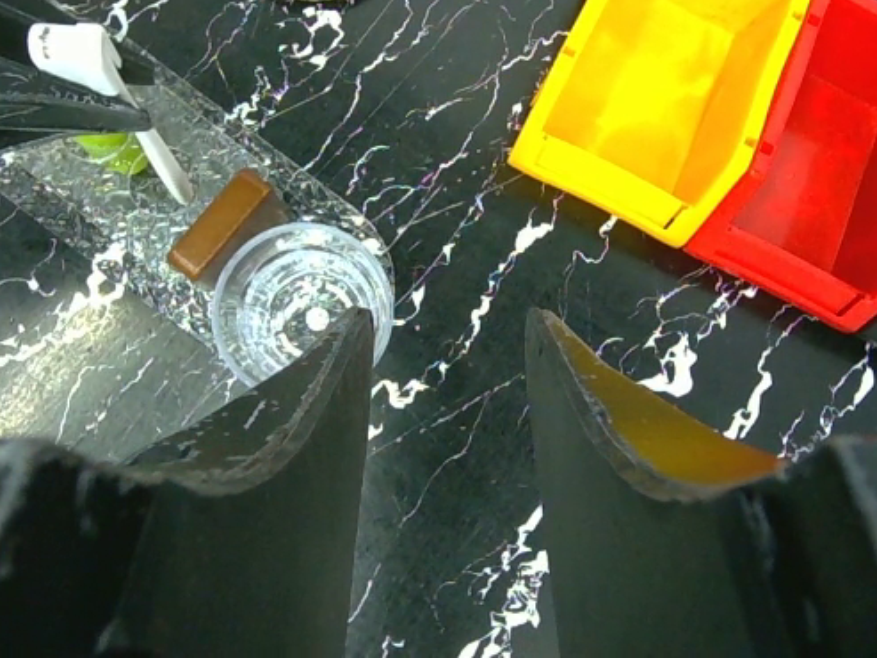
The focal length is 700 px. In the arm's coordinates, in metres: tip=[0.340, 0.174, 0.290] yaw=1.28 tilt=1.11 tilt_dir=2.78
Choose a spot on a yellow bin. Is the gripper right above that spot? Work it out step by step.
Yellow bin: pixel (644, 123)
Going straight down, the gripper lands at: (399, 379)
Error right in the image ≈ 0.161 m
Error up in the image ≈ 0.166 m
Image right, in the arm's axes = (cos(yaw), sin(yaw)) = (cos(1.28), sin(1.28)) = (0.287, 0.958)
Image up, in the arm's axes = (-sin(yaw), cos(yaw)) = (-0.958, 0.287)
Move = error right × image right + error up × image up = 0.161 × (0.287, 0.958) + 0.166 × (-0.958, 0.287) = (-0.113, 0.202) m
Target = tip + move = (0.340, 0.174) + (-0.113, 0.202) = (0.227, 0.376) m
Distance to move = √((-0.113)² + 0.202²) = 0.231 m
Lined up (within 0.02 m)? 0.231 ≥ 0.02, so no
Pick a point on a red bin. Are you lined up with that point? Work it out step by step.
Red bin: pixel (835, 221)
Going straight down, the gripper lands at: (399, 379)
Error right in the image ≈ 0.294 m
Error up in the image ≈ 0.104 m
Image right, in the arm's axes = (cos(yaw), sin(yaw)) = (cos(1.28), sin(1.28)) = (0.287, 0.958)
Image up, in the arm's axes = (-sin(yaw), cos(yaw)) = (-0.958, 0.287)
Move = error right × image right + error up × image up = 0.294 × (0.287, 0.958) + 0.104 × (-0.958, 0.287) = (-0.015, 0.311) m
Target = tip + move = (0.340, 0.174) + (-0.015, 0.311) = (0.325, 0.485) m
Distance to move = √((-0.015)² + 0.311²) = 0.311 m
Lined up (within 0.02 m)? 0.311 ≥ 0.02, so no
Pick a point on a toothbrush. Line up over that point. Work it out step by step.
Toothbrush: pixel (80, 54)
Going straight down, the gripper lands at: (399, 379)
Error right in the image ≈ -0.110 m
Error up in the image ≈ 0.092 m
Image right, in the arm's axes = (cos(yaw), sin(yaw)) = (cos(1.28), sin(1.28)) = (0.287, 0.958)
Image up, in the arm's axes = (-sin(yaw), cos(yaw)) = (-0.958, 0.287)
Move = error right × image right + error up × image up = -0.110 × (0.287, 0.958) + 0.092 × (-0.958, 0.287) = (-0.120, -0.079) m
Target = tip + move = (0.340, 0.174) + (-0.120, -0.079) = (0.220, 0.095) m
Distance to move = √((-0.120)² + (-0.079)²) = 0.144 m
Already lined up (within 0.02 m)? 0.144 ≥ 0.02, so no
